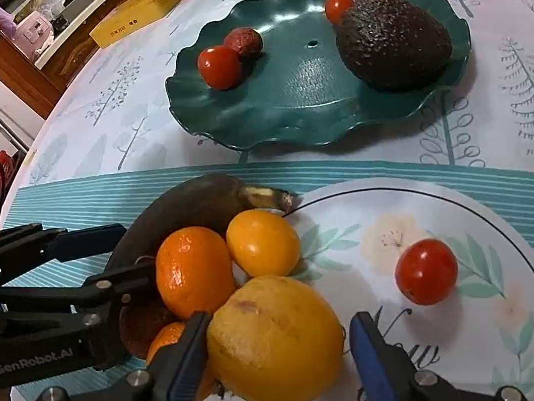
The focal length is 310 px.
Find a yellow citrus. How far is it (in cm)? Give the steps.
Position in the image: (260, 239)
Edge pixels: (227, 244), (299, 241)
Apparent size = √((299 − 227)² + (244 − 241)²) = 72 px
Actual size ≈ 3.3 cm
Depth = focal length × actual size ÷ apparent size = 310 × 3.3 ÷ 72 = 14.2 cm
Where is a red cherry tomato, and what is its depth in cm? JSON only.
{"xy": [426, 273], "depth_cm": 11.1}
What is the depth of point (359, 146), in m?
0.170
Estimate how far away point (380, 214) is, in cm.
15.1
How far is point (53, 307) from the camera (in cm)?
10.2
